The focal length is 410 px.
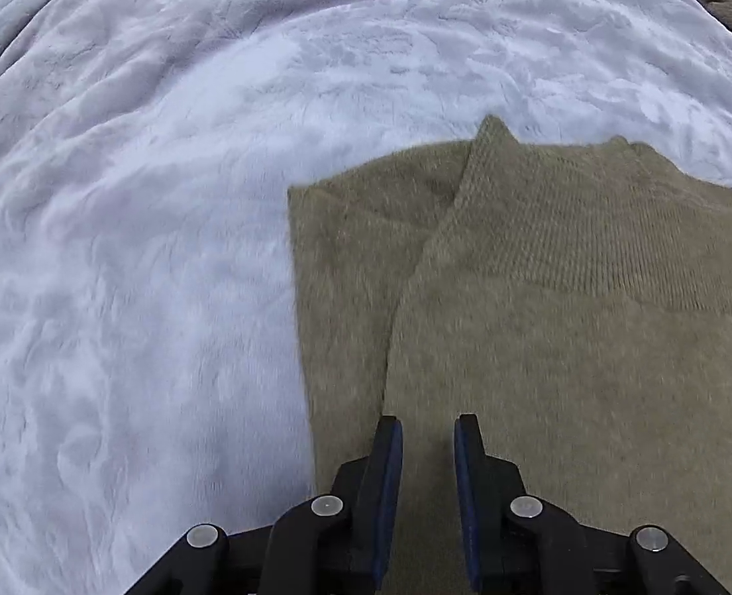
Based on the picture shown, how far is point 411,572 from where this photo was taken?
0.120 m

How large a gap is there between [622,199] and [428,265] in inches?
4.57

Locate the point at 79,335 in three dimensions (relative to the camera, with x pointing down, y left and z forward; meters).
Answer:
(0.016, 0.144, 0.167)

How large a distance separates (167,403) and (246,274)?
6.5cm

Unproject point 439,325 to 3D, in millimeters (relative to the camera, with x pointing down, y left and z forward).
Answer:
(11, -28, 156)

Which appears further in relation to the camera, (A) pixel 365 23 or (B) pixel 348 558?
(A) pixel 365 23

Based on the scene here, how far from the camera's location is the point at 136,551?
12.9 cm

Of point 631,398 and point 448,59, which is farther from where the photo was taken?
point 448,59

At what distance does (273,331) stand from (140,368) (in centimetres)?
6.5

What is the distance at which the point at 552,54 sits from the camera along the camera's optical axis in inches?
9.25

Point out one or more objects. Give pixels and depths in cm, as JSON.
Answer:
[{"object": "lavender bedspread", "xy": [127, 201], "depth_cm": 19.0}, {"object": "olive-brown knit sweater", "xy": [624, 368], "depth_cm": 14.5}]

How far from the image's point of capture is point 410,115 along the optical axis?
0.205 m

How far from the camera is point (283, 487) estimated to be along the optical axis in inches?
5.59

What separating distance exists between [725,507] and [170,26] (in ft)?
1.560

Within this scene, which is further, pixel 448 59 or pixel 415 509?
pixel 448 59

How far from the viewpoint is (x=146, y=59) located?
0.244 meters

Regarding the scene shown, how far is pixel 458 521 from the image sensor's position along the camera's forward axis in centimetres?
12.6

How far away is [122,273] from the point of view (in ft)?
0.585
